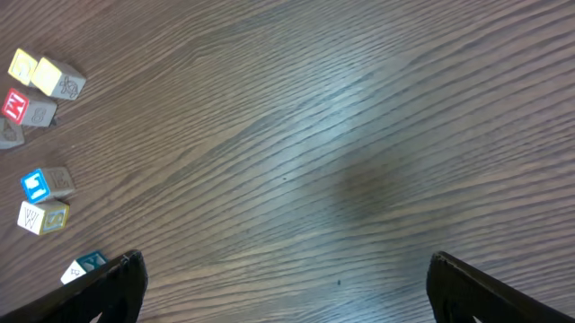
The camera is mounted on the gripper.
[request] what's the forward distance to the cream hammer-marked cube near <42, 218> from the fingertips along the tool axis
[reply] 18.1 cm
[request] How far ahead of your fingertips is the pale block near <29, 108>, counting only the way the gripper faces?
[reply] 22.9 cm
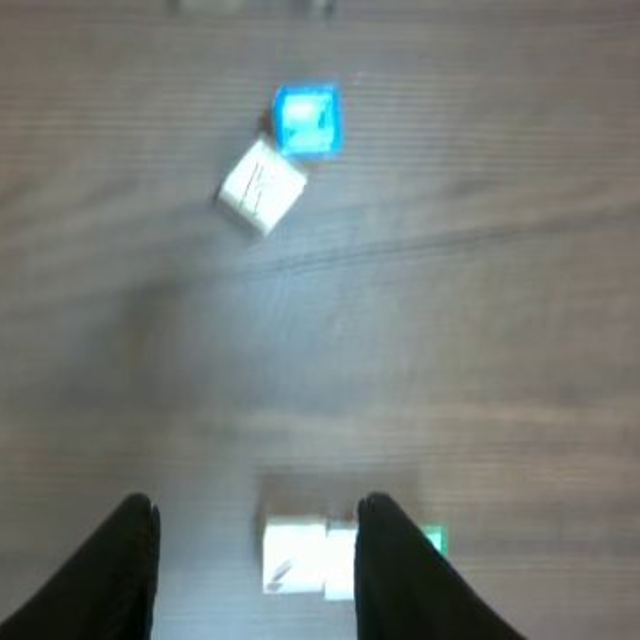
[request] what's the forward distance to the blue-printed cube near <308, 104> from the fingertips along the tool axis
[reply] 21.4 cm
